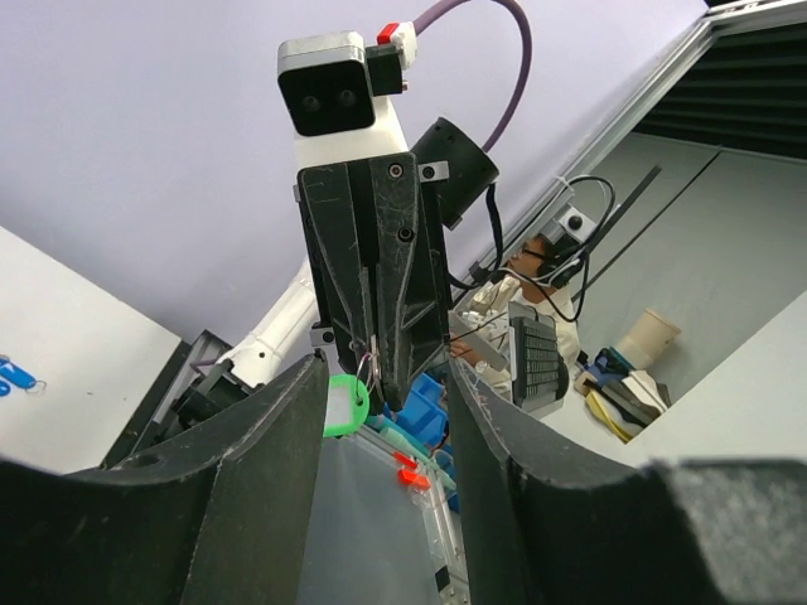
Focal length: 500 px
Question: find the forward offset of the green tag from the fingertips along the tool axis
(in inches)
Answer: 0.2 inches

Question: Is the robot's tool lined up with the green tag, allowing 0.65 inches of error?
Answer: No

